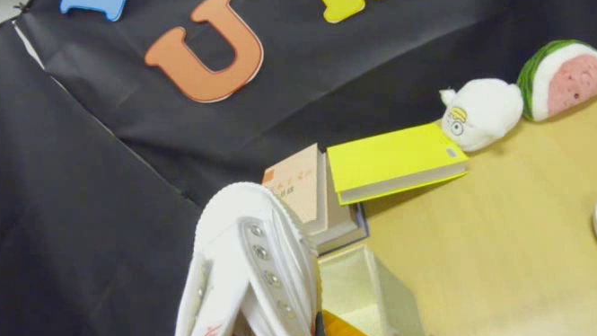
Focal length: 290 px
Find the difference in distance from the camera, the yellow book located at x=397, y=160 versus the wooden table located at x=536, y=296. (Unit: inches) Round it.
12 in.
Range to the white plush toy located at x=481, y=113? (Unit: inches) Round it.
19 in.
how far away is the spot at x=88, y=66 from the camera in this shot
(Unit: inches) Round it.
28 in.
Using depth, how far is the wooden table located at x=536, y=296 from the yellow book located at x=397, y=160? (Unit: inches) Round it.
15 in.
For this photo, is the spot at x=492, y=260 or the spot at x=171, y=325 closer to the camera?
The spot at x=492, y=260.
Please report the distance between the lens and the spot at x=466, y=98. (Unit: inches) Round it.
20 in.
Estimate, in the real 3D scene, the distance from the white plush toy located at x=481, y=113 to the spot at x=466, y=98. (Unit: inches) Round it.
2 in.
